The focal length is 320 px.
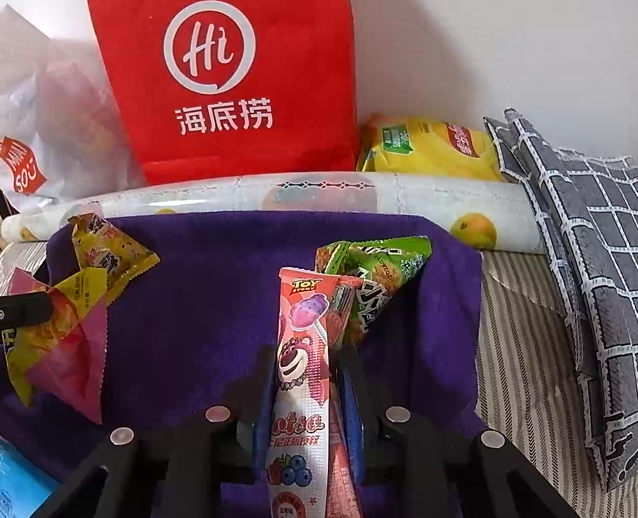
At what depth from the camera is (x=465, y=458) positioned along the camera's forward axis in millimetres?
60

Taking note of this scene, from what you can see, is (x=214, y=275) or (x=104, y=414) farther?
(x=214, y=275)

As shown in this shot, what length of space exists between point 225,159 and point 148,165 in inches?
3.71

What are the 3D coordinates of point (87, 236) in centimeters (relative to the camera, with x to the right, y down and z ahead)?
(-18.0, -2.0, 19.7)

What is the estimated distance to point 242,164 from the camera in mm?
268

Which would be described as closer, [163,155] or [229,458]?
[229,458]

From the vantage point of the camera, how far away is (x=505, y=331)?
18.0 cm

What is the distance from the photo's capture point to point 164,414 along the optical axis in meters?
0.15

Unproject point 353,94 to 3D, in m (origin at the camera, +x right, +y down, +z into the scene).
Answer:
(0.027, -0.126, 0.217)

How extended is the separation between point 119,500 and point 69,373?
145 mm

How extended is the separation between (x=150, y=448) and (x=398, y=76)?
35.9cm

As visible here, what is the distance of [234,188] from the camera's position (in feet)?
0.77

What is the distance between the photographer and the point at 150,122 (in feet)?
0.82

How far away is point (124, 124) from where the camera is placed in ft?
0.82

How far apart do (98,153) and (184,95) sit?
0.14 m

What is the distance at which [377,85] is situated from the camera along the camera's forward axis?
0.30m

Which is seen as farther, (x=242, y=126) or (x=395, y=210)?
(x=242, y=126)
